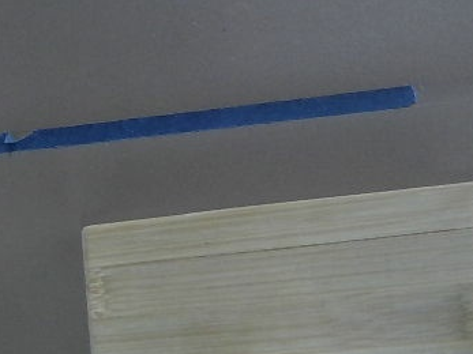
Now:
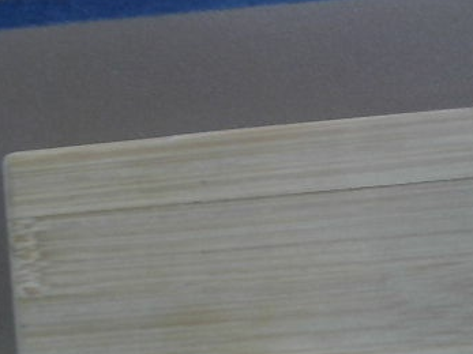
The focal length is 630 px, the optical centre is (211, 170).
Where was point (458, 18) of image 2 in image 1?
[374, 131]
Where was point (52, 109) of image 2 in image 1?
[111, 196]
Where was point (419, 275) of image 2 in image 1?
[345, 301]
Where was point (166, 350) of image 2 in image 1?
[185, 351]
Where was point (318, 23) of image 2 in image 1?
[282, 137]
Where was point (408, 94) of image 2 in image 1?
[342, 182]
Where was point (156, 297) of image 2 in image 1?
[178, 317]
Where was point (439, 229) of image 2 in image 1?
[357, 271]
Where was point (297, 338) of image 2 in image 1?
[268, 343]
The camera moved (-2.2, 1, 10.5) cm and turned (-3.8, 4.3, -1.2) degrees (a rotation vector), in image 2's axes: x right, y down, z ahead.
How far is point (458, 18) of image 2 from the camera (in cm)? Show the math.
Match in image 1: (374, 131)
Lens distortion: small
Corrected for the turn = (374, 131) rotated by (3.8, -4.3, 1.2) degrees = (326, 93)
Shift in x = 326 - 458 = -132 px
Pixels from centre = 326 - 211 = 115 px
Depth = (focal length × move right - pixels from centre × move ahead) / shift = (630 × (-2.2) - 115 × 10.5) / (-132) = (-1386 - 1207.5) / (-132) = -2593.5 / (-132) = 19.6 cm
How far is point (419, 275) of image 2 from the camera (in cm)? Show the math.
Match in image 1: (345, 301)
Lens distortion: small
Corrected for the turn = (345, 301) rotated by (3.8, -4.3, 1.2) degrees = (293, 259)
Shift in x = 293 - 419 = -126 px
Pixels from centre = 293 - 211 = 82 px
Depth = (focal length × move right - pixels from centre × move ahead) / shift = (630 × (-2.2) - 82 × 10.5) / (-126) = (-1386 - 861) / (-126) = -2247 / (-126) = 17.8 cm
